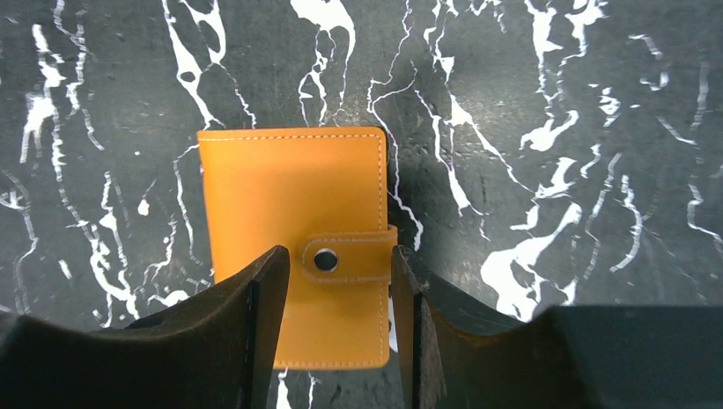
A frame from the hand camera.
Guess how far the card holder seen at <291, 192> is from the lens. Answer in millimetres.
151 mm
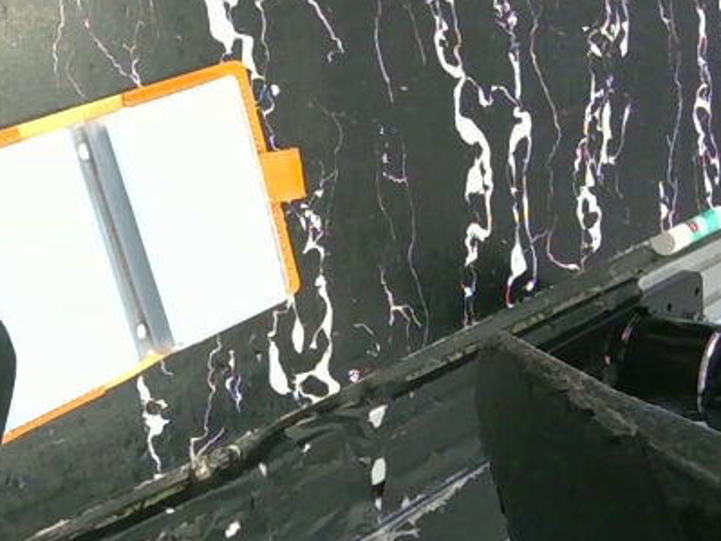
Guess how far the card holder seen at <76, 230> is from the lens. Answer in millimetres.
269 mm
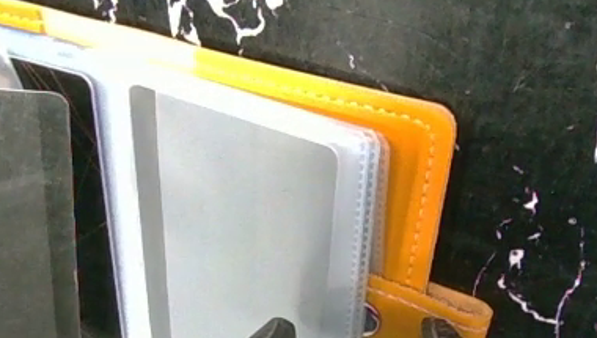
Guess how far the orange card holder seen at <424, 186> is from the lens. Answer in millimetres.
135 mm
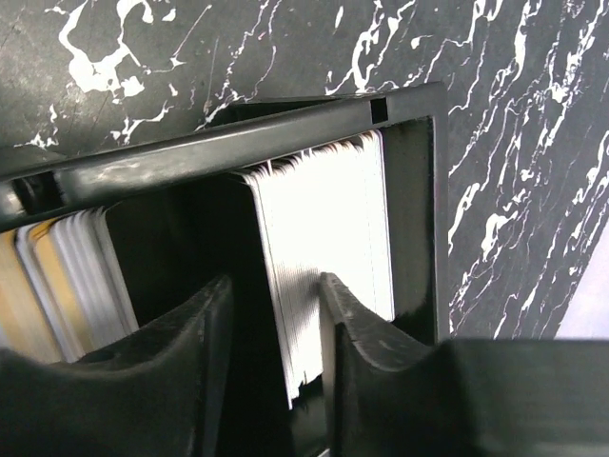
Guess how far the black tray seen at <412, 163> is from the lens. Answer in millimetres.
151 mm
